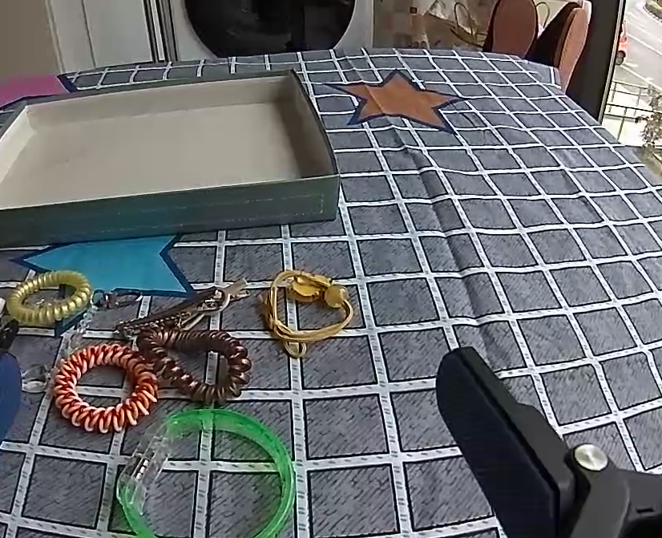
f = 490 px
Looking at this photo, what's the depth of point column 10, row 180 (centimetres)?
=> 36.3
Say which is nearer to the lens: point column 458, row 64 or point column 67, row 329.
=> point column 67, row 329
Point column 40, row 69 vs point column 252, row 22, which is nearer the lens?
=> point column 40, row 69
